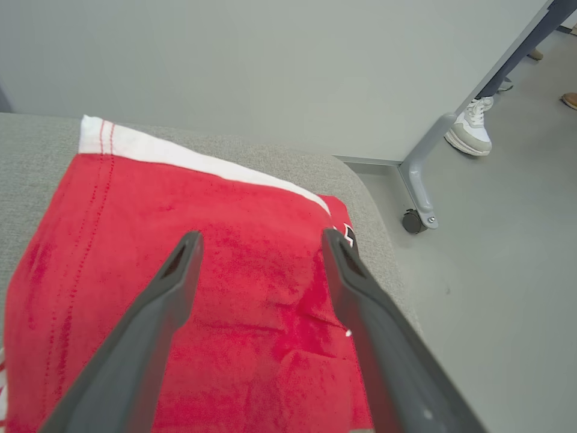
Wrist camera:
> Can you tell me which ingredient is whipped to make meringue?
Egg whites
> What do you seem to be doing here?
I seem to be handling or folding a piece of cloth.
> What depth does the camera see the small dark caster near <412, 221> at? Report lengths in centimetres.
82.6
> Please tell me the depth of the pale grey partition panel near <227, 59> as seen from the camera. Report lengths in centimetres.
52.2
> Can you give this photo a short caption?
Gripper over red and white fabric
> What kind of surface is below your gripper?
It's a flat, speckled grey surface next to a pale grey panel.
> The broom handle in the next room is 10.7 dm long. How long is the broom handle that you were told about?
10.7 dm
